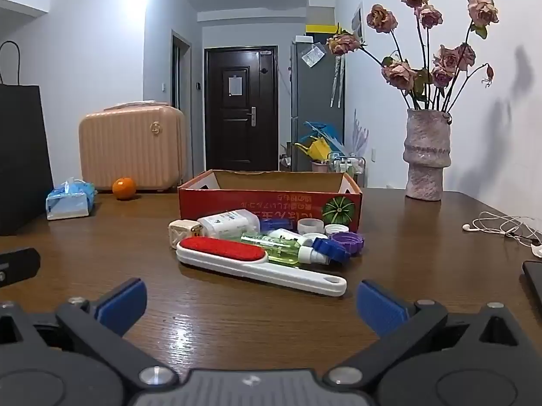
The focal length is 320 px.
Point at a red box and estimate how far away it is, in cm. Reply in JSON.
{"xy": [329, 196], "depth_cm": 53.9}
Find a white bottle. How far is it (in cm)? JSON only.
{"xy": [229, 224], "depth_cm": 48.4}
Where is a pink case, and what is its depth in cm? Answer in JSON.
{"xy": [135, 140], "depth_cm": 83.0}
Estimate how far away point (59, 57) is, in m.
2.828
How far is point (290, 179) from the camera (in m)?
0.769
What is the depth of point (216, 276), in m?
0.405
